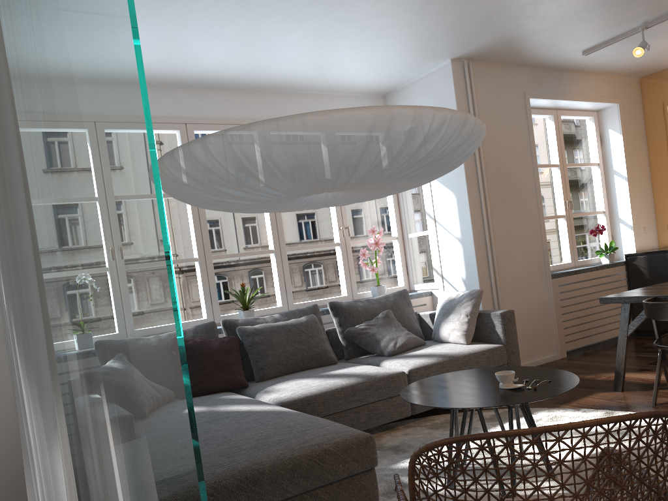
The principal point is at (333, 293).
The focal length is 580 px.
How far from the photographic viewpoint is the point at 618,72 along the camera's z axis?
6.07m

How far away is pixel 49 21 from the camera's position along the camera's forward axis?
126 centimetres

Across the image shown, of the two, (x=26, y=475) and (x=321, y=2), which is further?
(x=321, y=2)

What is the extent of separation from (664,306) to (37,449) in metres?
3.39

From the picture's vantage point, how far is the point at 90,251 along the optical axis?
1.23 meters

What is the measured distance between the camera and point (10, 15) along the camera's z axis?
1.89 m

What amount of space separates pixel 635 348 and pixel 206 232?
4.16 metres

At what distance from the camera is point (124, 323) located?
40.6 inches

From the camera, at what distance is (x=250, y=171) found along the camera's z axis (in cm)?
205

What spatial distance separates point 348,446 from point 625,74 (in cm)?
567

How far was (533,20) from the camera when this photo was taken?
14.2 feet

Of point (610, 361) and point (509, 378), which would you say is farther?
point (610, 361)

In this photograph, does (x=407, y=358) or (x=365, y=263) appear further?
(x=365, y=263)

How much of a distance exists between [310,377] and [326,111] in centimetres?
229

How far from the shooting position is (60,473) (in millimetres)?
1654

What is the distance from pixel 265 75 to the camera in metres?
4.72

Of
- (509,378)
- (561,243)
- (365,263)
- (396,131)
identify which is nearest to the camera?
(396,131)

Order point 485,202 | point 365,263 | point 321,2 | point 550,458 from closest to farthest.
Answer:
point 550,458, point 321,2, point 485,202, point 365,263

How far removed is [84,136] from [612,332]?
594cm

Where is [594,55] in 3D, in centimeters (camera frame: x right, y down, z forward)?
(243, -222, 537)

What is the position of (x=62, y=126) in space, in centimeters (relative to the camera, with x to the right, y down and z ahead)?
(-61, -38, 131)

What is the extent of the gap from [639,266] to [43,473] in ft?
19.6

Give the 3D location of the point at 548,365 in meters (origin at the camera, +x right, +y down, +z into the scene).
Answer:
(1.97, 0.66, 5.29)
